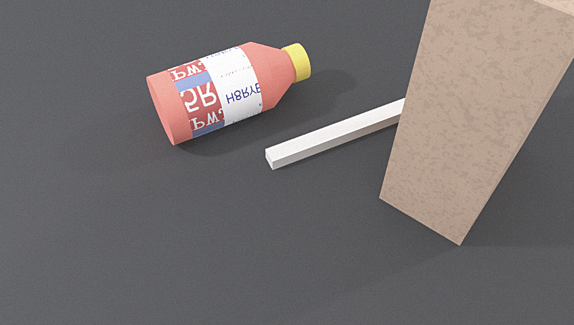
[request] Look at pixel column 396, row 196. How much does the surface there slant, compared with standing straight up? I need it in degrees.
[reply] 0 degrees
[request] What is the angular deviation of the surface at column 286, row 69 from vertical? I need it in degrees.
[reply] 33 degrees
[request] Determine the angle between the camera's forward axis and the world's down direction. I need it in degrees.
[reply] 36 degrees
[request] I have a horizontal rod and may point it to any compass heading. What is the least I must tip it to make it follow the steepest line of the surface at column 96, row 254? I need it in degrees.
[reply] 0 degrees
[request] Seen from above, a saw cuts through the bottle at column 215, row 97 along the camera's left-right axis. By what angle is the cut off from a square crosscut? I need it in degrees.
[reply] 63 degrees
